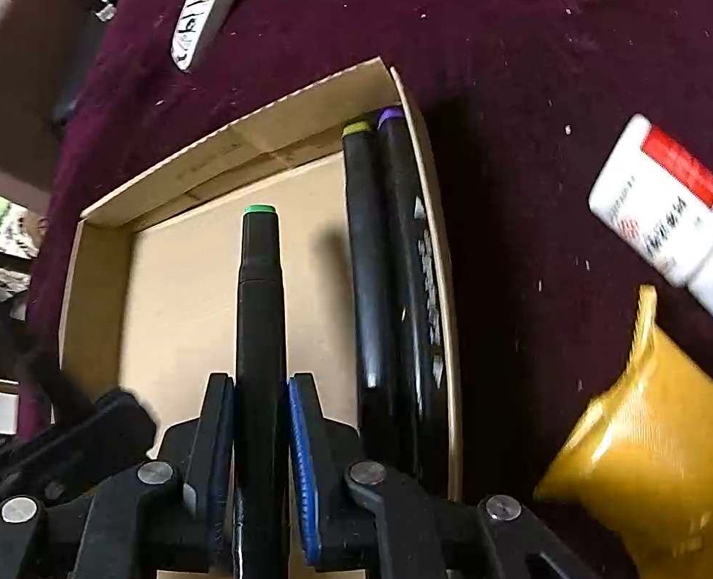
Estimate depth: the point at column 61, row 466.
10.0 cm
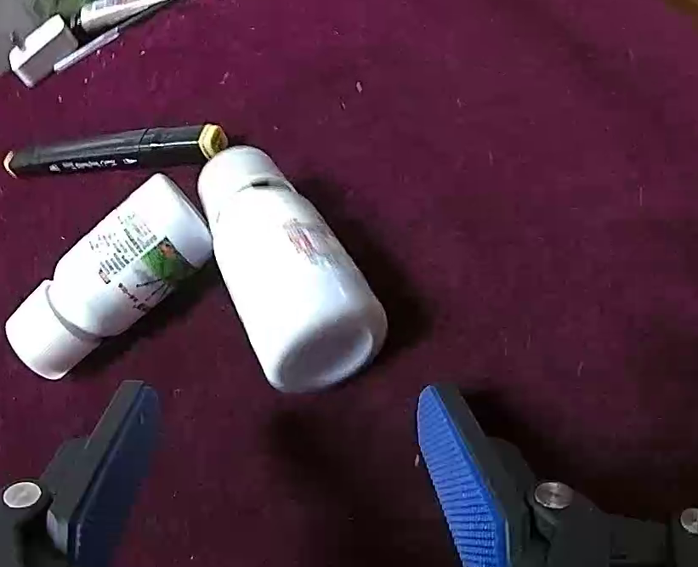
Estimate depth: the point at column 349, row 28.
22.7 cm
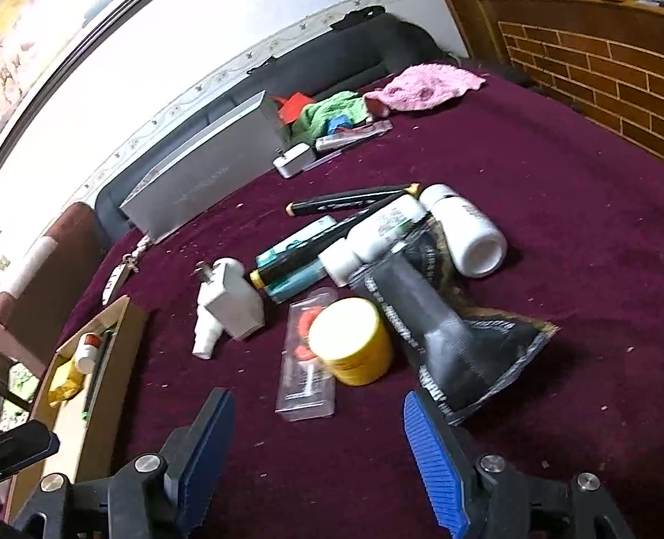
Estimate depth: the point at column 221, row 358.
26.0 cm
